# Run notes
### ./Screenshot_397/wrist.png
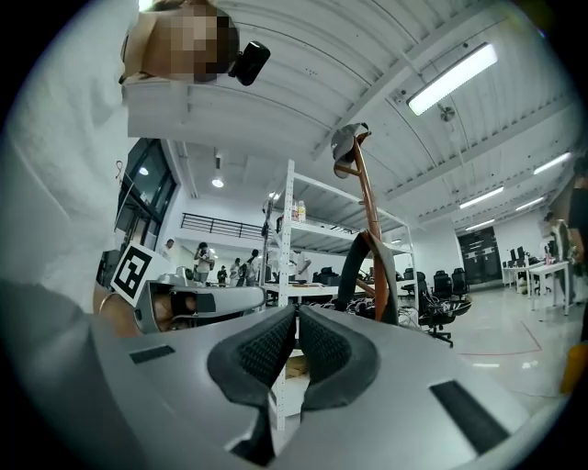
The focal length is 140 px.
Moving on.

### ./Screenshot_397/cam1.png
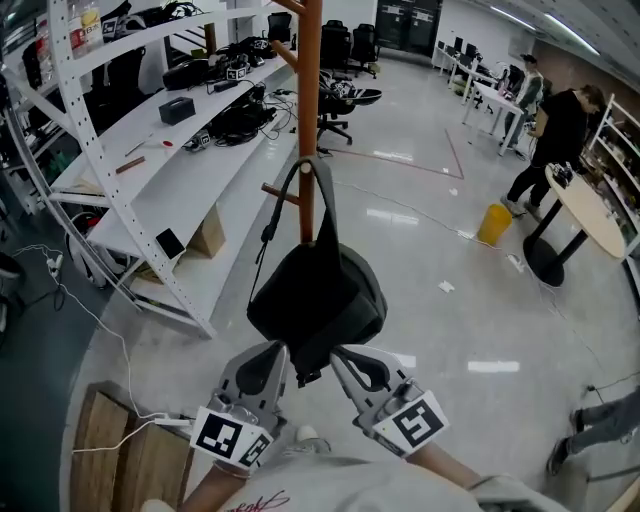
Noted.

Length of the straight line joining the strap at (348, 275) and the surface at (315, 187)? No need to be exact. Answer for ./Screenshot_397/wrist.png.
The strap at (348, 275) and the surface at (315, 187) are 99 cm apart.

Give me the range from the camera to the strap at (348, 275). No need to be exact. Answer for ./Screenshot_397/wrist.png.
The depth of the strap at (348, 275) is 32 cm.

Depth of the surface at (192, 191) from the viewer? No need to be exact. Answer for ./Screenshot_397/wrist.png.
The camera sees the surface at (192, 191) at a depth of 553 cm.

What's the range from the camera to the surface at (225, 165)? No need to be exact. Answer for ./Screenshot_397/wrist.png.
Measured from the camera, the surface at (225, 165) is 419 cm away.

